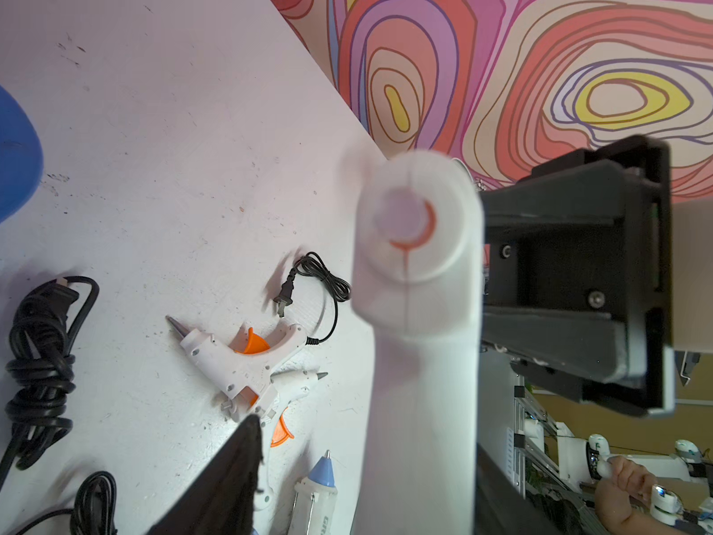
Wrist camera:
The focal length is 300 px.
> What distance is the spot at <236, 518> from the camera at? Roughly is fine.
Roughly 7 cm.
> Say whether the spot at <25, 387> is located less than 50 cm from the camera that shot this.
Yes.
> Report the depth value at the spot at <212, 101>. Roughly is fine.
Roughly 36 cm.
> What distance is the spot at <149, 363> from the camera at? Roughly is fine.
Roughly 26 cm.
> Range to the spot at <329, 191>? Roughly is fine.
Roughly 47 cm.
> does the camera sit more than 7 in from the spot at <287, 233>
Yes.
